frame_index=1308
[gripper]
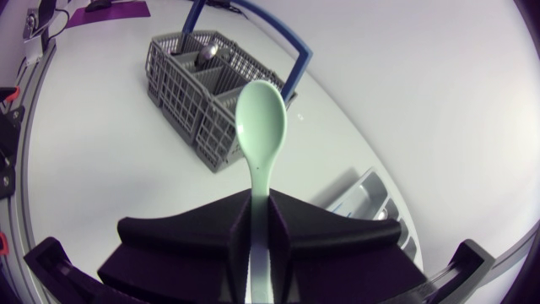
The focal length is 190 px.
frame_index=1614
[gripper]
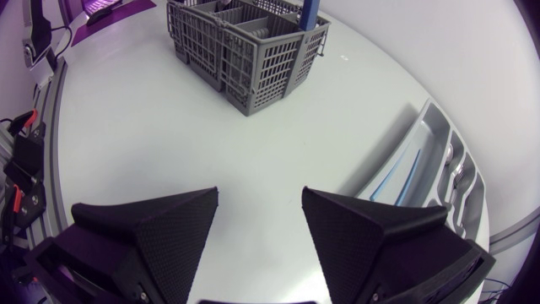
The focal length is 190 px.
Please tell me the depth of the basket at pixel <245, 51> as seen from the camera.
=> About 18.6 centimetres
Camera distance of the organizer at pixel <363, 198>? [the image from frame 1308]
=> About 41.8 centimetres
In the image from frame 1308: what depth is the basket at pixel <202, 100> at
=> About 22.2 centimetres
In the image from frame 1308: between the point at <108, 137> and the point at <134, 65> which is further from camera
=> The point at <134, 65>
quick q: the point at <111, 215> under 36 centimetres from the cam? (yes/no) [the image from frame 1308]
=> Yes
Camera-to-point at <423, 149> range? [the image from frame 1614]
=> About 28.6 centimetres
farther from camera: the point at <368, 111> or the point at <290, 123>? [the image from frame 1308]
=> The point at <368, 111>
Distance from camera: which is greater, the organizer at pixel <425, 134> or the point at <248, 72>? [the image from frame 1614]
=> The organizer at pixel <425, 134>
